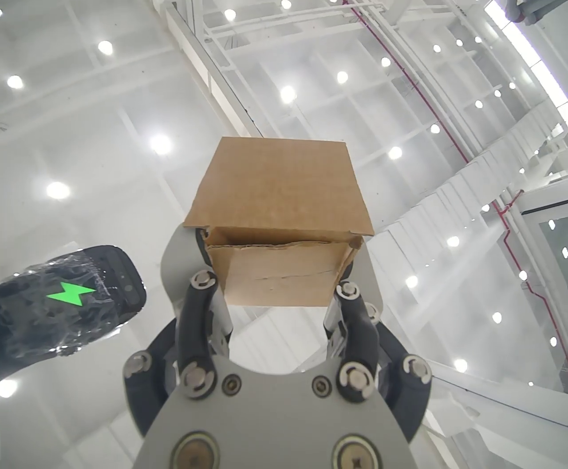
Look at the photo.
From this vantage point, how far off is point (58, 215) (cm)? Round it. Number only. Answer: 430
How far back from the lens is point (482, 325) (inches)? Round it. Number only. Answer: 243
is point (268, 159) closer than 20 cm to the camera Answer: yes
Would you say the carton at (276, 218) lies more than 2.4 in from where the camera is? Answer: yes
